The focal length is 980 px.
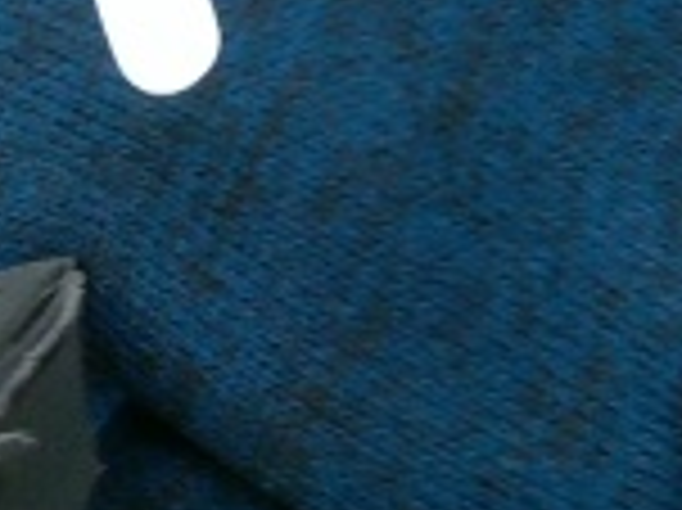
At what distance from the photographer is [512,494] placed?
96 mm

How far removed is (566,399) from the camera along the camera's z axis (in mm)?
115

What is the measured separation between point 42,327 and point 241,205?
40 mm

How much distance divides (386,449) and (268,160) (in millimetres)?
43

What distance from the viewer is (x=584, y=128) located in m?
0.125

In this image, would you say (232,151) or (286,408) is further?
(232,151)

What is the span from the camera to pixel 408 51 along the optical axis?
128 mm

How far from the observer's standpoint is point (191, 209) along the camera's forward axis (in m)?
0.122

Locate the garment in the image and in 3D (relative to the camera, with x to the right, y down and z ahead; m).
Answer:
(562, 133), at (0.028, -0.015, 0.125)

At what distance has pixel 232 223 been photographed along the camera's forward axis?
0.122 meters

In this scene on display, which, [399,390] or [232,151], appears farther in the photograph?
[232,151]

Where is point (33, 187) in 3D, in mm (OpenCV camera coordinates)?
(-38, -8, 122)

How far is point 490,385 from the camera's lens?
0.098m

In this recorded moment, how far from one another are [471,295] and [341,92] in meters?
0.037

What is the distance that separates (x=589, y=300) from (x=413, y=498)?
0.122 ft

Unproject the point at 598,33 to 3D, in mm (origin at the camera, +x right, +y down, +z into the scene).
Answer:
(34, -29, 129)

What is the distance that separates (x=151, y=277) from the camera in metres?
0.120
